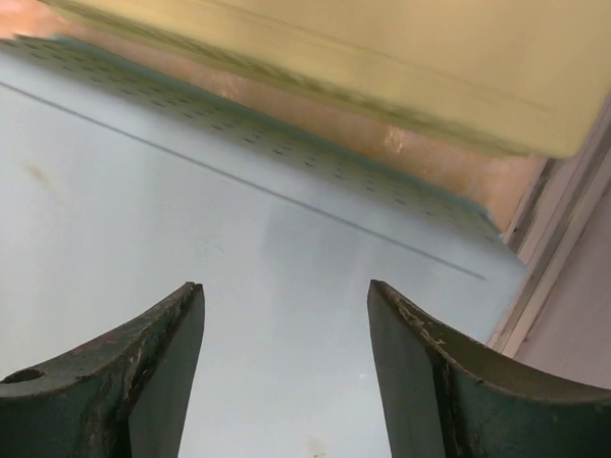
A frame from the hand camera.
Measured from the camera, the point at (4, 250) is 20.3 cm away.
Between the point at (252, 52) and the point at (21, 12), the lens is nearest to the point at (252, 52).
The distance from the camera to the point at (123, 167) is 18.7 cm.
The point at (234, 148) is at a depth of 18.3 cm.
The distance from the camera to the point at (398, 119) comes out to 24.2 cm.
distance from the point at (4, 250) to the point at (123, 167) is roughly 7.5 cm
